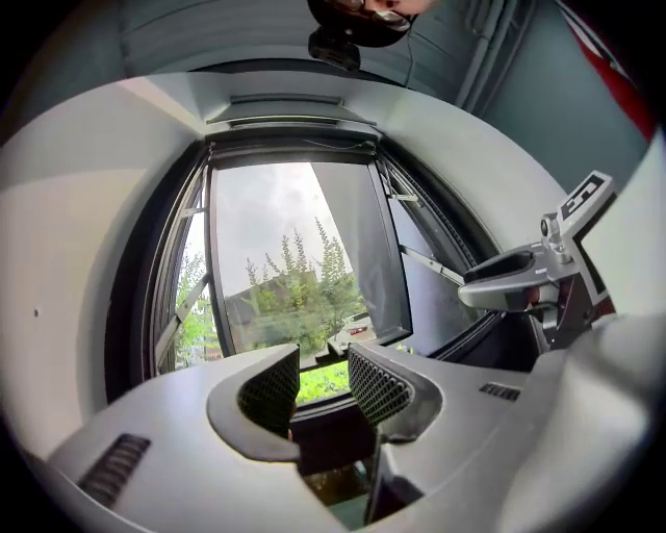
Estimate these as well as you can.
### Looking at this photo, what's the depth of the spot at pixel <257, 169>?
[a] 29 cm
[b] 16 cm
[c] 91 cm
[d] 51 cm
[d] 51 cm

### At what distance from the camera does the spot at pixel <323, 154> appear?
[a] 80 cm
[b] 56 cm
[b] 56 cm

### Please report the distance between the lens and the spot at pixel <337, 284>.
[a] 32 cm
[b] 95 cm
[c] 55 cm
[c] 55 cm

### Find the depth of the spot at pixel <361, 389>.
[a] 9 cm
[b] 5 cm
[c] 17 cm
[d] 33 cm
[a] 9 cm

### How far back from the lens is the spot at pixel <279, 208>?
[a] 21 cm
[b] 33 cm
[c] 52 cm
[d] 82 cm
[c] 52 cm

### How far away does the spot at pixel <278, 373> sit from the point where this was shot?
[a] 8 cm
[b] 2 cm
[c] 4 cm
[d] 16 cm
[a] 8 cm

